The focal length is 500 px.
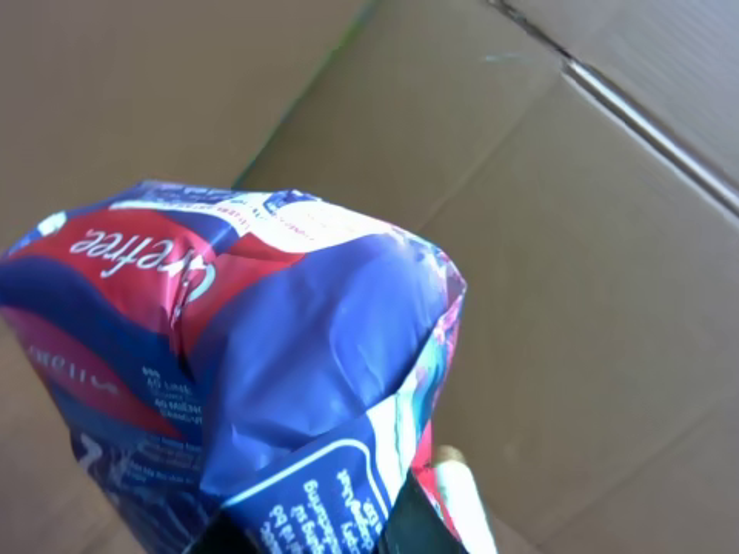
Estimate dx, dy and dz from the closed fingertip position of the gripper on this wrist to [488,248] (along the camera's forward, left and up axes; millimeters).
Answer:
(455, -135, 65)

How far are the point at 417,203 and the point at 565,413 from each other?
0.287 meters

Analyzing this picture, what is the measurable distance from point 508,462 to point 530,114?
394mm

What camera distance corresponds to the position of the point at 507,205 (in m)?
0.535

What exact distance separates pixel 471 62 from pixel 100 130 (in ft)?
1.184

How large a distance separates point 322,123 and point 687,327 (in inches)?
17.08

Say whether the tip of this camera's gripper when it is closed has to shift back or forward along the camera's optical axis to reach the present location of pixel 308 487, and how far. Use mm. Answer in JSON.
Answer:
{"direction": "back", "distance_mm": 35}

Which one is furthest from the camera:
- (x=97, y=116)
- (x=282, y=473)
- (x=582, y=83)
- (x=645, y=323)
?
(x=645, y=323)

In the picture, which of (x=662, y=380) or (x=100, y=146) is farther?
(x=662, y=380)

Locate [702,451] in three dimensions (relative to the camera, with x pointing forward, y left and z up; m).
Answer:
(0.562, -0.353, -0.186)

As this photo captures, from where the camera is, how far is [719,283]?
0.519m

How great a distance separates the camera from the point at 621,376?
0.558 meters

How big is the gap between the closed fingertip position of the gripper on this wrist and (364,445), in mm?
34

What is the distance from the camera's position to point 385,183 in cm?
55.2

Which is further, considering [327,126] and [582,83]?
[327,126]

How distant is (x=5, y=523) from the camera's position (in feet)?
0.763

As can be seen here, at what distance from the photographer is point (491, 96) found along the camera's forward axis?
510 mm

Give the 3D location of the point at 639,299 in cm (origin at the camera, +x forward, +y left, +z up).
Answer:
(53.5, -27.5, -2.3)

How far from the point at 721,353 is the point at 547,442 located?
0.198 meters

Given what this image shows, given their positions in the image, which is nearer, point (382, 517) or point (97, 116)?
point (382, 517)

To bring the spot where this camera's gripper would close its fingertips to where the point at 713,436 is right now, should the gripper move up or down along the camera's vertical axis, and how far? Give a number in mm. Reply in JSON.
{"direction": "down", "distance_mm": 133}

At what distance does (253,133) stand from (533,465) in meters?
0.489

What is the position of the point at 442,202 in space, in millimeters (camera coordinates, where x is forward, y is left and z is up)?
(546, -77, 80)

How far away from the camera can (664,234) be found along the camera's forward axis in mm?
516

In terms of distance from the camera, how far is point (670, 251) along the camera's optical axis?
518 millimetres

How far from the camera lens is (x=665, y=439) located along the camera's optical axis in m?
0.567

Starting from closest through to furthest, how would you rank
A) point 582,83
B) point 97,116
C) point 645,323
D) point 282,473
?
point 282,473, point 97,116, point 582,83, point 645,323
